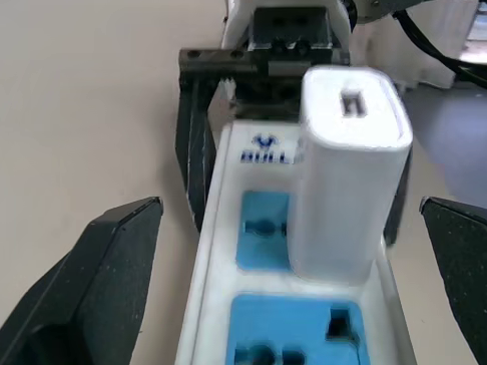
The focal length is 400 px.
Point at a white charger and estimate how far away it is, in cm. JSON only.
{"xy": [351, 179], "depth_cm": 9.5}
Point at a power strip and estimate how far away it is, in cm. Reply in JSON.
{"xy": [304, 341], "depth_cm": 10.2}
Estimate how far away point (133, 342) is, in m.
0.082
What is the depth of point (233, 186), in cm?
14.8
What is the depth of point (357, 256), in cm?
11.0
